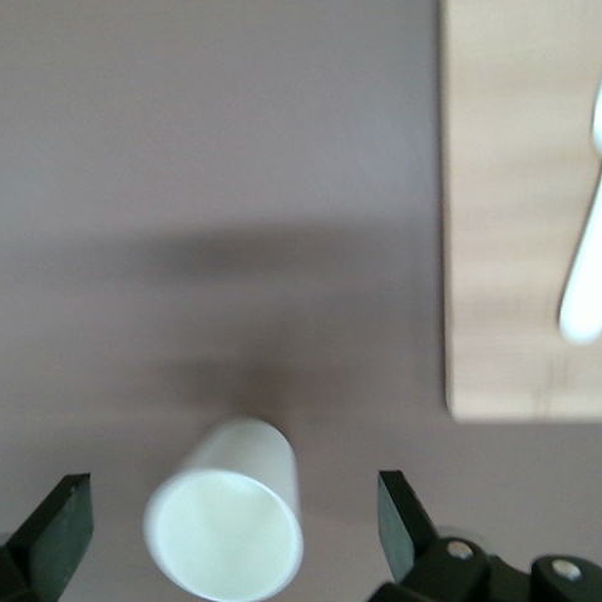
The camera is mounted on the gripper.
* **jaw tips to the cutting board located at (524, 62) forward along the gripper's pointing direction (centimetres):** 9
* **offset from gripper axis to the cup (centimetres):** 1 left, 8 down
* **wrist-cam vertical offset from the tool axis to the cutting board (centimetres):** 17 up
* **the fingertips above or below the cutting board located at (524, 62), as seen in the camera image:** below
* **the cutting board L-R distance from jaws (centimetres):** 14 right
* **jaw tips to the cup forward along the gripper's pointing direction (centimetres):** 10
